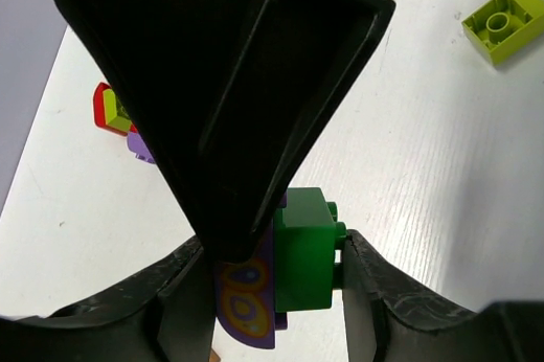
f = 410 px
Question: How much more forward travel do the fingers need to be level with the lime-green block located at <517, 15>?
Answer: Around 17.3 centimetres

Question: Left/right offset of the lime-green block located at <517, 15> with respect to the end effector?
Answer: Right 14.6 centimetres

